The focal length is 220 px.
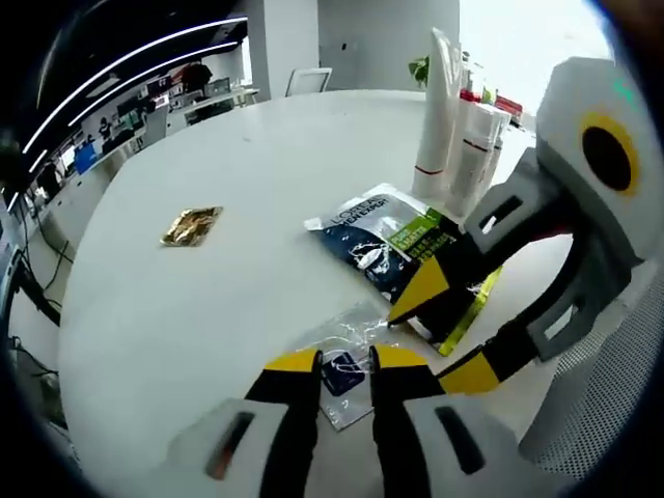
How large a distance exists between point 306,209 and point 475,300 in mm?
179

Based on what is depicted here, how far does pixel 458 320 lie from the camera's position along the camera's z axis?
0.132 metres

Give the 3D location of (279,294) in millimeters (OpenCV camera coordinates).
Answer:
(-41, 34, 155)

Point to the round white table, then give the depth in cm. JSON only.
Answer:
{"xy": [240, 157], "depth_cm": 33.4}

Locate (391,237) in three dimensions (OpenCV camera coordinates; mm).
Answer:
(48, -9, 184)

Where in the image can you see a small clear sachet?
(342, 375)

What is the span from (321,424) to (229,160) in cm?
39.0

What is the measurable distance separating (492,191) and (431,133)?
124 mm

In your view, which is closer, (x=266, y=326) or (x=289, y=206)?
(x=266, y=326)

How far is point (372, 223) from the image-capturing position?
196 millimetres

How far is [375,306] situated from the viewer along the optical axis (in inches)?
5.73

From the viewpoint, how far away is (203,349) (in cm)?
12.2

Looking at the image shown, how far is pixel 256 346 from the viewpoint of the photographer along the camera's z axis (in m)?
0.127

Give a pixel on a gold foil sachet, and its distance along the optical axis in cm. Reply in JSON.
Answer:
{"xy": [193, 225], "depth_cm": 21.1}

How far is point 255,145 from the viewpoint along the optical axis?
36.9 cm

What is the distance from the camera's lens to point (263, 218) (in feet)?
0.704

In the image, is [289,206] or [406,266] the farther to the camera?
[289,206]

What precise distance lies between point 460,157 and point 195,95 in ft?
12.909

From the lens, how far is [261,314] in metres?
0.143

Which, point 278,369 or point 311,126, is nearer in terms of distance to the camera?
point 278,369
